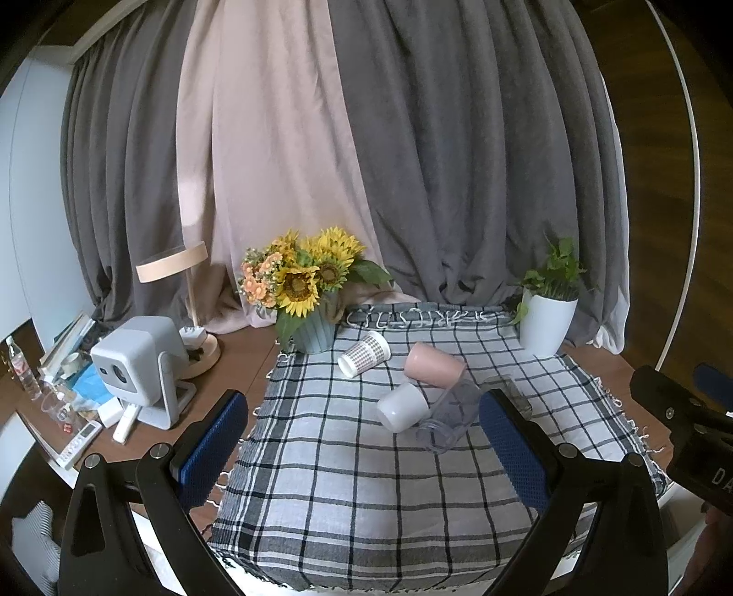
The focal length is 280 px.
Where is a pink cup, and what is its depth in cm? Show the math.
Location: (429, 365)
Edge pixels: (428, 383), (441, 351)
Size in the image = √((441 - 428)² + (383 - 351)²) = 35 px
Physical size ≈ 6.6 cm
Distance from the camera = focal length × physical size / size in the image = 280 × 6.6 / 35 = 52.8 cm
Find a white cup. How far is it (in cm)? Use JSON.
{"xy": [403, 406], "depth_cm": 41.2}
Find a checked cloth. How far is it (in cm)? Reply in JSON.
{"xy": [329, 499], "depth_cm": 32.0}
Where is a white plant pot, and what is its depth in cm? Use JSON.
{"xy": [543, 329], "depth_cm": 54.2}
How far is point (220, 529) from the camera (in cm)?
25.9
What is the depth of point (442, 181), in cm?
57.3
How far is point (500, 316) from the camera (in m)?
0.72
